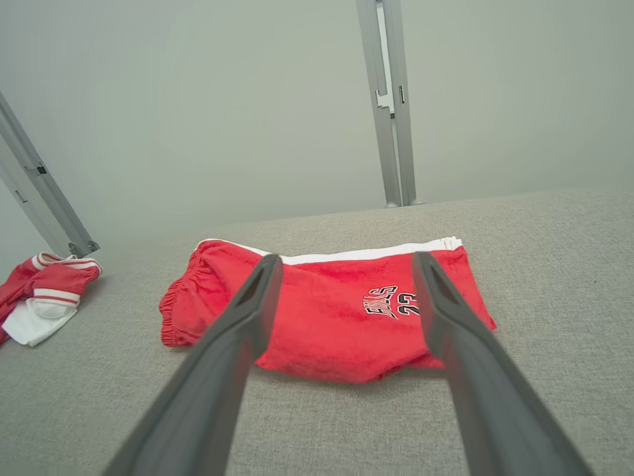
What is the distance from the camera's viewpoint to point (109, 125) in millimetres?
865

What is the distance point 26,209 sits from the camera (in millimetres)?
899

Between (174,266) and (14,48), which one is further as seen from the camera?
(14,48)

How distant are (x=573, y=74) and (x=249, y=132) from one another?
27.20 inches

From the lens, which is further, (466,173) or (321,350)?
(466,173)

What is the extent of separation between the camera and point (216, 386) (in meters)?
0.068

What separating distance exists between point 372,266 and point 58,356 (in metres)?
0.361

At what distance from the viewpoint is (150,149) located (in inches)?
34.49

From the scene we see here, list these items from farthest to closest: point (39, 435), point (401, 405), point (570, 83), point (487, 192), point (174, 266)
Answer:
point (487, 192)
point (570, 83)
point (174, 266)
point (39, 435)
point (401, 405)

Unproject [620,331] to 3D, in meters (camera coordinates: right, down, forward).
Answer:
(0.228, 0.071, 0.225)

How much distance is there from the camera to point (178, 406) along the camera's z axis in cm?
6.2

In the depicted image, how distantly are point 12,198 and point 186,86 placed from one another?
56.7 centimetres

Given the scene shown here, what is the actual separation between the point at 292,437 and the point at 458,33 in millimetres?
708

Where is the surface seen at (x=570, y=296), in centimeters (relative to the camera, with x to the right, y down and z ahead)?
(21.8, 5.0, 26.3)

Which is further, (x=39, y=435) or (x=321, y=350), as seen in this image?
(x=39, y=435)

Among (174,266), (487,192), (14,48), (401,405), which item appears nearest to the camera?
(401,405)

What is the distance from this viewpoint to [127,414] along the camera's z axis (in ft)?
0.917

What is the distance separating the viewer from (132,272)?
0.498m

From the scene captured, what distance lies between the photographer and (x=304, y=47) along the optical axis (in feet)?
2.202

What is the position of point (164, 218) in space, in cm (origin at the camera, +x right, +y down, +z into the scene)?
(-45.0, -5.8, 98.7)

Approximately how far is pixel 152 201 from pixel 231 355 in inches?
39.70

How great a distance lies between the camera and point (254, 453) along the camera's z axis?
225mm

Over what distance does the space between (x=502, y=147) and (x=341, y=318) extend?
623 millimetres
